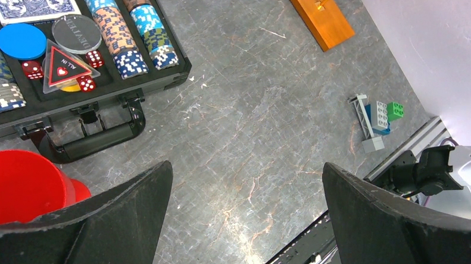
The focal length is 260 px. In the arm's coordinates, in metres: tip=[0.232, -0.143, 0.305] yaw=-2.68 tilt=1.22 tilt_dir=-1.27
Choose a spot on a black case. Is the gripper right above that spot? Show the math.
Black case: pixel (27, 121)
Spot straight below the gripper: (178, 199)
Offset right in the picture ≈ -0.196 m
Offset up in the picture ≈ 0.085 m
Picture right, in the arm's axes = (cos(yaw), sin(yaw)) = (cos(-2.68), sin(-2.68)) = (-0.895, -0.445)
Picture up, in the arm's axes = (-sin(yaw), cos(yaw)) = (0.445, -0.895)
Move = offset right * picture right + offset up * picture up = -0.196 * (-0.895, -0.445) + 0.085 * (0.445, -0.895) = (0.213, 0.011) m
New position = tip + move = (0.232, -0.143) + (0.213, 0.011) = (0.445, -0.132) m
Distance to move = sqrt(0.213^2 + 0.011^2) = 0.213 m
Lined up (within 0.02 m)? 0.213 >= 0.02, so no
